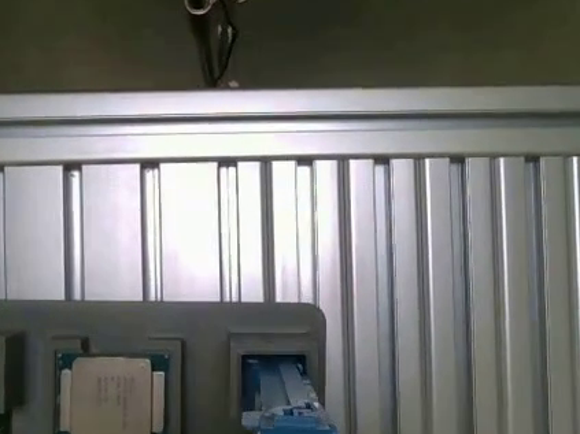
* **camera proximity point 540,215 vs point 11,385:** point 11,385
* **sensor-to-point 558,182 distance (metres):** 0.296
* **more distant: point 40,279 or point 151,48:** point 151,48
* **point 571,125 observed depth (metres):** 0.299
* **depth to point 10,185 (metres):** 0.265
